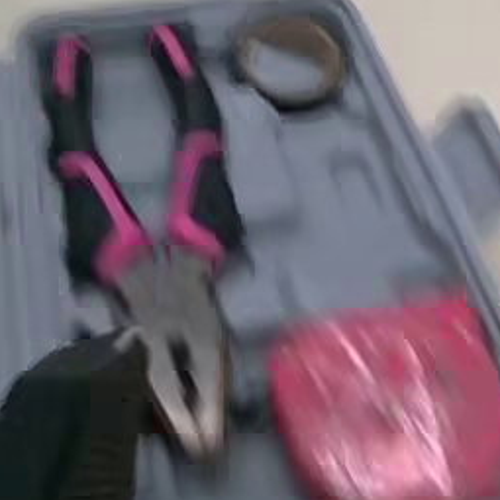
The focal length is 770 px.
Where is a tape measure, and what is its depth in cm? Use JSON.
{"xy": [397, 406], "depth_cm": 18.5}
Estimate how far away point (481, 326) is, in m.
0.204
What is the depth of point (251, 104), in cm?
24.9
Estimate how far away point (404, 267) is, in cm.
22.6
